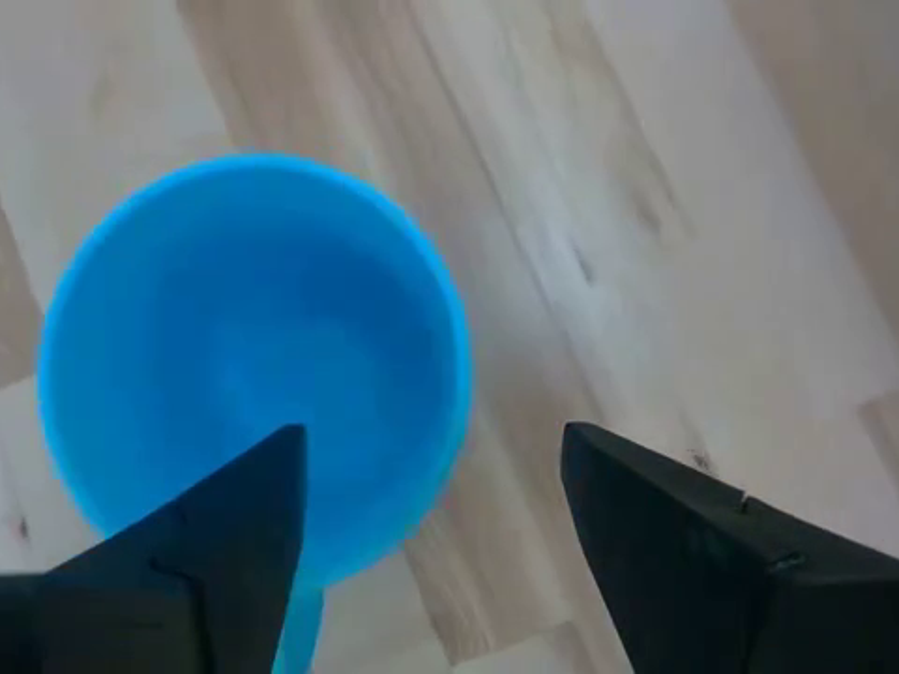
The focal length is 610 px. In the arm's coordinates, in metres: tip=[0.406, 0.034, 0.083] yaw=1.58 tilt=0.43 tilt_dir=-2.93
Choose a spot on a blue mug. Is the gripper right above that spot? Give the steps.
Blue mug: at (255, 311)
Going straight down, the gripper lands at: (435, 440)
Error right in the picture ≈ -0.057 m
Error up in the picture ≈ 0.033 m
Picture right, in the arm's axes = (cos(yaw), sin(yaw)) = (cos(1.58), sin(1.58)) = (-0.009, 1.000)
Picture up, in the arm's axes = (-sin(yaw), cos(yaw)) = (-1.000, -0.009)
Move = error right × picture right + error up × picture up = -0.057 × (-0.009, 1.000) + 0.033 × (-1.000, -0.009) = (-0.032, -0.057) m
Target = tip + move = (0.406, 0.034) + (-0.032, -0.057) = (0.374, -0.023) m
Distance to move = √((-0.032)² + (-0.057)²) = 0.065 m
Lined up (within 0.02 m)? 0.065 ≥ 0.02, so no
